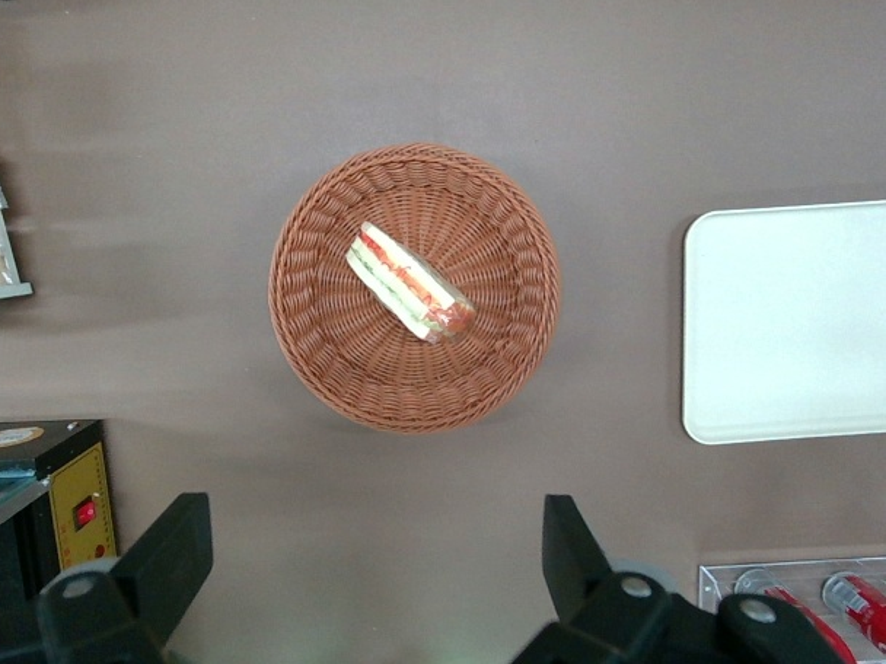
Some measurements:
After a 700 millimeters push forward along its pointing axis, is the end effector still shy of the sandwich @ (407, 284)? No
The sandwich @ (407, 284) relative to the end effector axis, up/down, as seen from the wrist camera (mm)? 27 millimeters up
